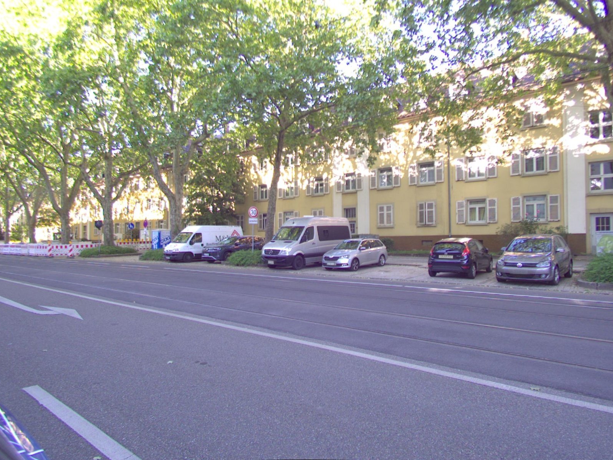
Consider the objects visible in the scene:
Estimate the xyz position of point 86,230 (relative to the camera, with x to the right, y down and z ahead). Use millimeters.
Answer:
(-36652, 66, 63863)

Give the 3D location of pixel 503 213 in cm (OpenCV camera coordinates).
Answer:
(1284, -103, 2489)

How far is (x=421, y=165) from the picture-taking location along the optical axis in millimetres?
28700

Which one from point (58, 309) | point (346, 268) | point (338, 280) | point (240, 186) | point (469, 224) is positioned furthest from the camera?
point (240, 186)

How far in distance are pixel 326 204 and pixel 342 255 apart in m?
16.7

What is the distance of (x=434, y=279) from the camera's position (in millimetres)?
14307

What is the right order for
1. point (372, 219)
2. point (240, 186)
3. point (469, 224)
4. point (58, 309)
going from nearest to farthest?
point (58, 309)
point (469, 224)
point (372, 219)
point (240, 186)

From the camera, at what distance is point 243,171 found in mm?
40692

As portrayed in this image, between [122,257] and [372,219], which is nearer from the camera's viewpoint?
[372,219]

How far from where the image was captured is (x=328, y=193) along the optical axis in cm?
3358

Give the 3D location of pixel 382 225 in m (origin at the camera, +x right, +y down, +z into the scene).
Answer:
(6.04, -0.33, 30.26)

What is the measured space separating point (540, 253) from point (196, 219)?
3133cm

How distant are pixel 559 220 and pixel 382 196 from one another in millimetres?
11950

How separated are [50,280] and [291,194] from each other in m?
24.6

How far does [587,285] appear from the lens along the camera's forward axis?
11379 millimetres

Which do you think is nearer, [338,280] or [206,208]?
[338,280]

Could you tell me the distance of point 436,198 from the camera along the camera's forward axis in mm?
27645

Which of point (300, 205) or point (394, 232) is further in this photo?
point (300, 205)

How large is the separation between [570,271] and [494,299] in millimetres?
7100

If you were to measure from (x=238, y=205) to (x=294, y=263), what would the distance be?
20.7 meters

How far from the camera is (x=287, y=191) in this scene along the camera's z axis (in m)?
37.3

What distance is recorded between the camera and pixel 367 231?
3111cm

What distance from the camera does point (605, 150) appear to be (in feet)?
70.4
